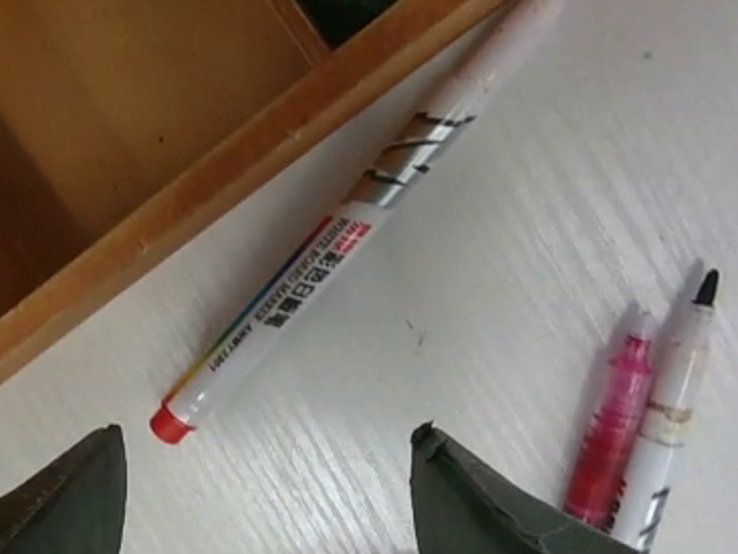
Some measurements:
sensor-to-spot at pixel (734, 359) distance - 17.2 centimeters
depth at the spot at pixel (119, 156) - 17.1 centimeters
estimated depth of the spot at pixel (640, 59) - 16.4 centimeters
